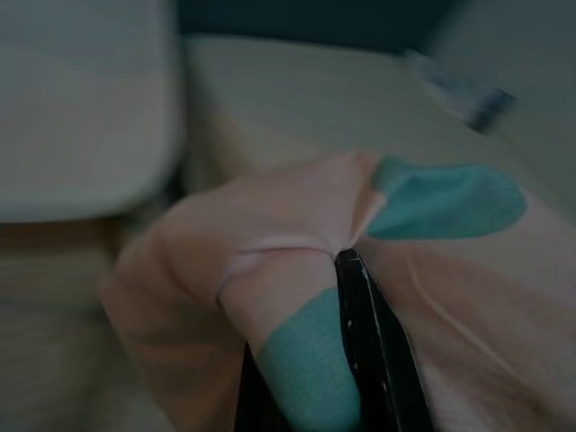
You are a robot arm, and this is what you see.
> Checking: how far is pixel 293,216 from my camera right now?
about 9.4 centimetres
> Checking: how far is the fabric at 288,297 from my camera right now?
about 6.6 centimetres
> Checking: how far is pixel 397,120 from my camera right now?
about 87.8 centimetres
